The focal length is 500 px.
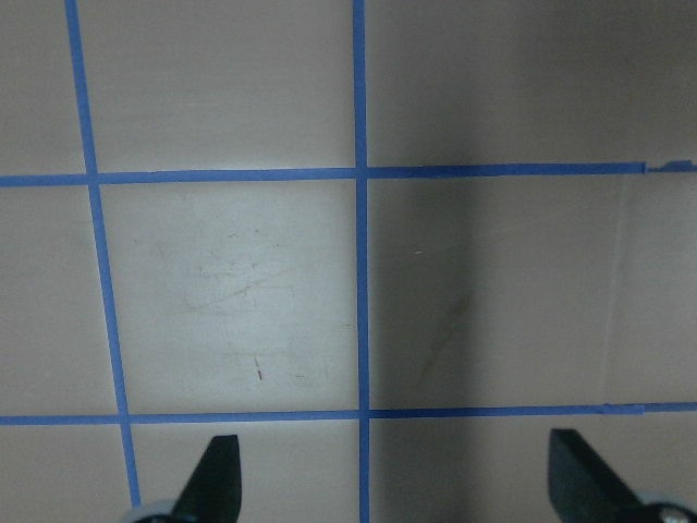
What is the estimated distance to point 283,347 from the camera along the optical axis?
1.612 ft

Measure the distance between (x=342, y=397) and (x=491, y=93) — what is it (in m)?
0.317

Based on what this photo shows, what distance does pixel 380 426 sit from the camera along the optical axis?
512 millimetres

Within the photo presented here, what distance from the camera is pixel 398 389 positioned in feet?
1.649

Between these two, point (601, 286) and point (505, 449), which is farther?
point (505, 449)

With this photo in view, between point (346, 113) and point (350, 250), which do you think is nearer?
point (346, 113)

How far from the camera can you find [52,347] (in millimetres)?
489

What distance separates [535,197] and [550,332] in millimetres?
133

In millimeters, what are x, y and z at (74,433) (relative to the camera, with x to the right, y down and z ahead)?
(-281, 172, 511)

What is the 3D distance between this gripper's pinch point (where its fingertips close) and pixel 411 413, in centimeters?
36.4

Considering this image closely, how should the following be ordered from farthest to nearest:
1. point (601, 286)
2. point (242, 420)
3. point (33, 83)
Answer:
point (242, 420), point (601, 286), point (33, 83)

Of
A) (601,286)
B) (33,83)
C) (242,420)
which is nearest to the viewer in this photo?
(33,83)

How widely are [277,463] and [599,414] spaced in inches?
13.08

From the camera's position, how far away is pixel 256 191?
455mm

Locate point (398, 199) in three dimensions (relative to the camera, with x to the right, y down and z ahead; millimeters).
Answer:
(42, -58, 459)

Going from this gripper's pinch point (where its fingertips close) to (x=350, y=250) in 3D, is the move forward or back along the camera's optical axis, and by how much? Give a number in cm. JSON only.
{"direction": "forward", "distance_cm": 30.9}

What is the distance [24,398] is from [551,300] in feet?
1.727

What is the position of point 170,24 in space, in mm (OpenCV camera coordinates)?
(-151, -200, 421)

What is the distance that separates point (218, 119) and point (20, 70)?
6.77 inches

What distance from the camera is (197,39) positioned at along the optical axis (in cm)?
42.4

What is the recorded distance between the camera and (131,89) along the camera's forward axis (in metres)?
0.434

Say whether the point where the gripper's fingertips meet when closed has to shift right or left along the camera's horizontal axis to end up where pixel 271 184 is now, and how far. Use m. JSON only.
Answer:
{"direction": "left", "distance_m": 0.084}

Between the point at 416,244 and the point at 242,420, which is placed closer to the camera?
the point at 416,244

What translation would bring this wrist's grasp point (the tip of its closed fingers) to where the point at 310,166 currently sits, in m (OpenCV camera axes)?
(-0.049, -0.144, 0.291)

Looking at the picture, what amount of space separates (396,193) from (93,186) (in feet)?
0.896

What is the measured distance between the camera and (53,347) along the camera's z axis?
48.9cm

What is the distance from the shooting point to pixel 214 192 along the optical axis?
1.494 feet
